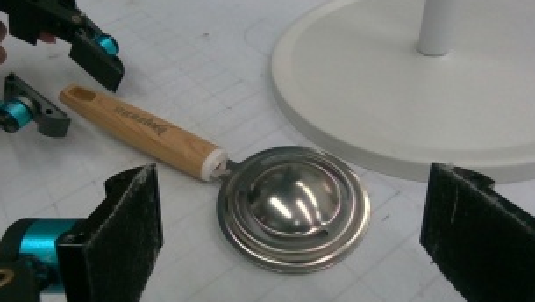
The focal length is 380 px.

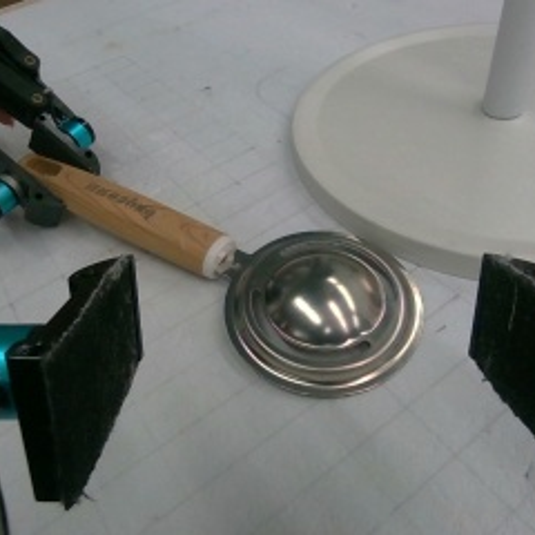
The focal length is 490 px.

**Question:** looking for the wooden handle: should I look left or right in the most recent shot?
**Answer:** left

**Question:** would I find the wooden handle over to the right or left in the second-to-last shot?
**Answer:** left

